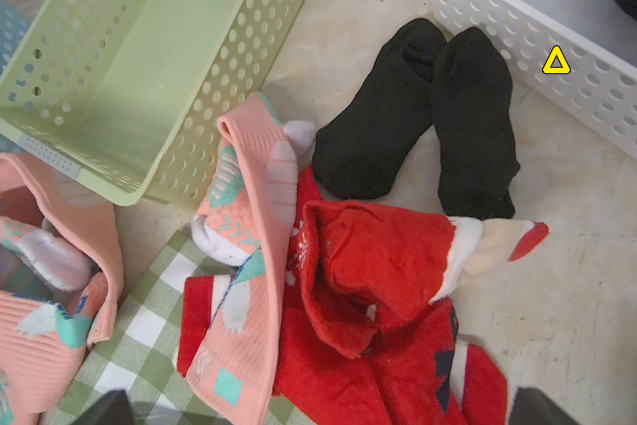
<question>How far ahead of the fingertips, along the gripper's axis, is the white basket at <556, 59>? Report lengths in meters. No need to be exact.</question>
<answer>0.19 m.</answer>
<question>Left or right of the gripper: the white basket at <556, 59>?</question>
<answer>Right.</answer>
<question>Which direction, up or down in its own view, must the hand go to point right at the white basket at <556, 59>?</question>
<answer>Up.</answer>
